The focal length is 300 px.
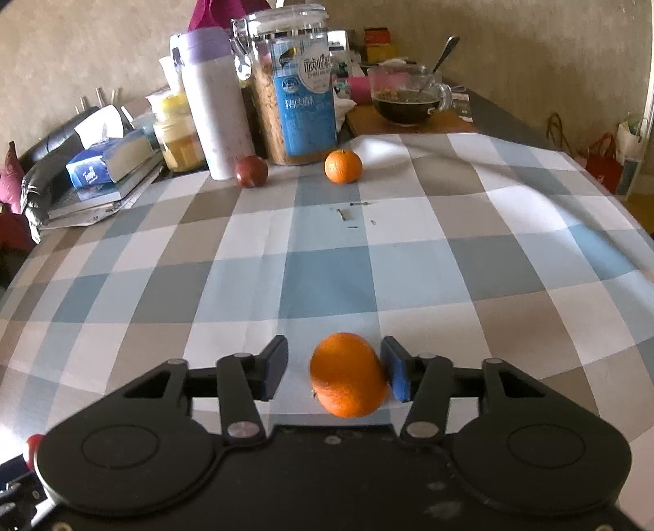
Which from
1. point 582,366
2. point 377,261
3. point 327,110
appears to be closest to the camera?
point 582,366

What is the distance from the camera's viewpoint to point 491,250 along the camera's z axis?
22.0 centimetres

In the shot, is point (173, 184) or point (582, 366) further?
point (173, 184)

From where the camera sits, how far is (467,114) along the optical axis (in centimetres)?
46.5

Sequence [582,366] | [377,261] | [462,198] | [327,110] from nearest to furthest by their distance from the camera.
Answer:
[582,366], [377,261], [462,198], [327,110]

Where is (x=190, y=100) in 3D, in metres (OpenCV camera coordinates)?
(-0.168, -0.196, 0.287)

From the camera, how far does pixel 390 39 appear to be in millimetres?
1080

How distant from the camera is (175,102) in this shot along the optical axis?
0.331 m

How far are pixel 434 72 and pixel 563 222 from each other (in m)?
0.231

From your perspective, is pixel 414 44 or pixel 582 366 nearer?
pixel 582 366

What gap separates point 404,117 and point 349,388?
36.1 cm

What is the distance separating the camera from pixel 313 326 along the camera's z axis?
189mm

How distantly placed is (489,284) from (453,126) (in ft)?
0.913

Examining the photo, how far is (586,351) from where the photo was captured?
145 mm

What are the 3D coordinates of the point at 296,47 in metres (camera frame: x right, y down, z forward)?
(-0.039, -0.226, 0.250)

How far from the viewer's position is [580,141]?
51.82 inches

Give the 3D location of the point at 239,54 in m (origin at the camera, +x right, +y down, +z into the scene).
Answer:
(-0.100, -0.224, 0.251)

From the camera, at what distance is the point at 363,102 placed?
44.2 cm

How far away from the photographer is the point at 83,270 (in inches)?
10.30

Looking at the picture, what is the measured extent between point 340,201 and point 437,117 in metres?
0.237

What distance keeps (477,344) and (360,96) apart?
428 millimetres

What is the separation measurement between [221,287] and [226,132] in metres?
0.200

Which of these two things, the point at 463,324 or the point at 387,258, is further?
the point at 387,258
